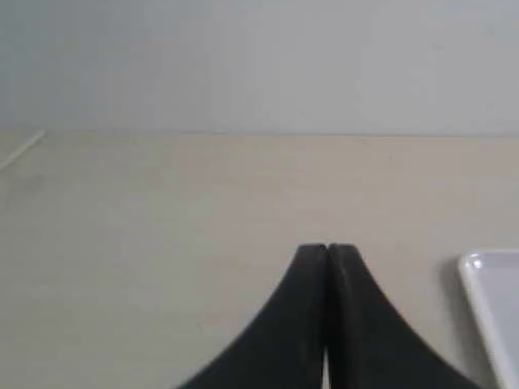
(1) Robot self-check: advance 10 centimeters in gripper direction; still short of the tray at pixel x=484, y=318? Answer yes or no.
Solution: Yes
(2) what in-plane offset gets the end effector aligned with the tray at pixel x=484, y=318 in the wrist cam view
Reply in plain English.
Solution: The offset is 11.8 centimeters right and 18.6 centimeters down.
